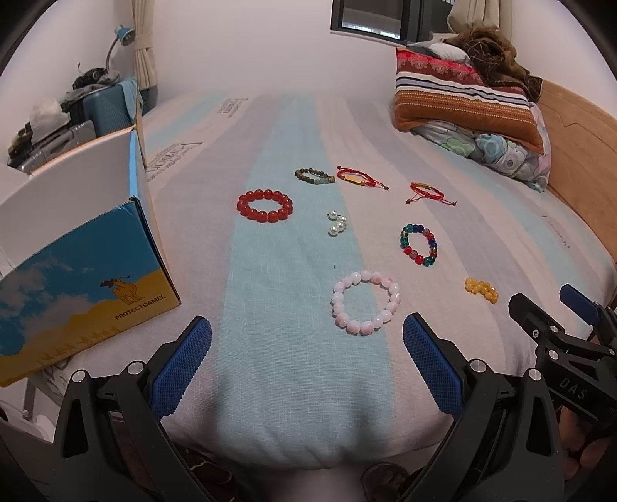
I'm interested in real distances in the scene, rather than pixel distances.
Prompt: how far the spot at pixel column 463, row 370 from the spot at pixel column 427, row 412
No need to be exact.
Response: 127 millimetres.

Prompt: how far is the spot at pixel column 116, row 162 from the spot at pixel column 109, row 265 in real life
No need to be exact.
Response: 226 millimetres.

Prompt: So how far is the spot at pixel column 501, row 256 from the spot at pixel column 336, row 455? No need to be exact.
Response: 365 millimetres.

Prompt: Give me the range from the camera to the spot at pixel column 116, row 162. No need to be exact.
Response: 240 millimetres.

Prompt: Guess how far the spot at pixel column 463, row 370 is from the lens. No need to be exact.
Response: 62 millimetres.

Prompt: Please tell me the depth of the spot at pixel column 109, row 265 as seen from the camera. No need to be exact.
Response: 124 millimetres.

